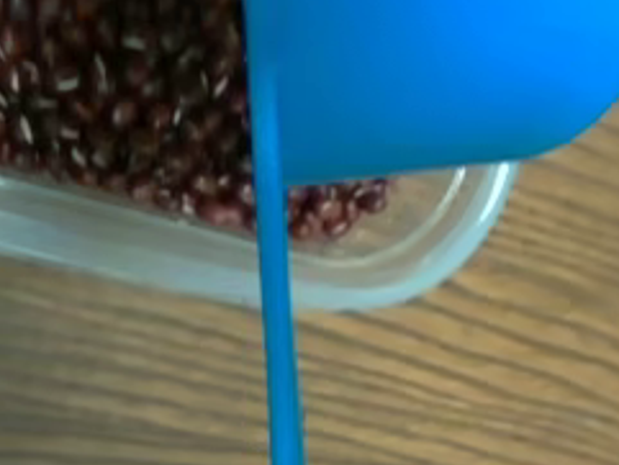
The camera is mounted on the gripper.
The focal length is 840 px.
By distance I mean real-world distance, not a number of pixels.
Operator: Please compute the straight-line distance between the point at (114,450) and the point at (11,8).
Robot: approx 129 mm
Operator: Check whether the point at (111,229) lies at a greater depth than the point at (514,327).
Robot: No.
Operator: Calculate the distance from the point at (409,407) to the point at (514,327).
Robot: It's about 48 mm.
